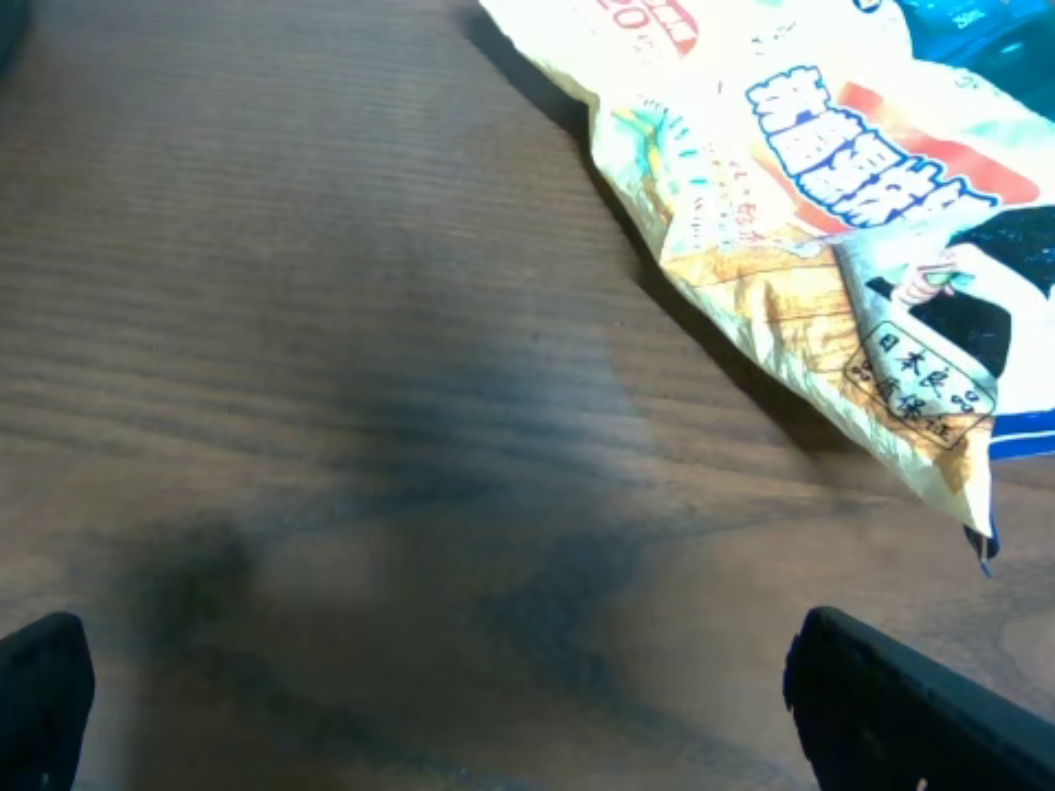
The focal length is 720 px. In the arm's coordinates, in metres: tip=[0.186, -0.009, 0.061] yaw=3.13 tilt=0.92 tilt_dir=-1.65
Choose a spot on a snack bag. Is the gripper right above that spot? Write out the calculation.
Snack bag: pixel (831, 179)
Spot straight below the gripper: (405, 688)
Gap right in the picture ≈ 0.110 m
Gap up in the picture ≈ 0.128 m
Picture right, in the arm's axes = (cos(yaw), sin(yaw)) = (cos(3.13), sin(3.13)) = (-1.000, 0.012)
Picture up, in the arm's axes = (-sin(yaw), cos(yaw)) = (-0.012, -1.000)
Move = gap right × picture right + gap up × picture up = 0.110 × (-1.000, 0.012) + 0.128 × (-0.012, -1.000) = (-0.112, -0.127) m
Target = tip + move = (0.186, -0.009) + (-0.112, -0.127) = (0.074, -0.136) m
Length of the move = √((-0.112)² + (-0.127)²) = 0.169 m
Lined up (within 0.02 m)? 0.169 ≥ 0.02, so no
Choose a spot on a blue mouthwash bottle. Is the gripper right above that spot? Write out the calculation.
Blue mouthwash bottle: pixel (1029, 45)
Spot straight below the gripper: (405, 688)
Gap right in the picture ≈ 0.192 m
Gap up in the picture ≈ 0.192 m
Picture right, in the arm's axes = (cos(yaw), sin(yaw)) = (cos(3.13), sin(3.13)) = (-1.000, 0.012)
Picture up, in the arm's axes = (-sin(yaw), cos(yaw)) = (-0.012, -1.000)
Move = gap right × picture right + gap up × picture up = 0.192 × (-1.000, 0.012) + 0.192 × (-0.012, -1.000) = (-0.194, -0.190) m
Target = tip + move = (0.186, -0.009) + (-0.194, -0.190) = (-0.008, -0.199) m
Length of the move = √((-0.194)² + (-0.190)²) = 0.272 m
Lined up (within 0.02 m)? 0.272 ≥ 0.02, so no
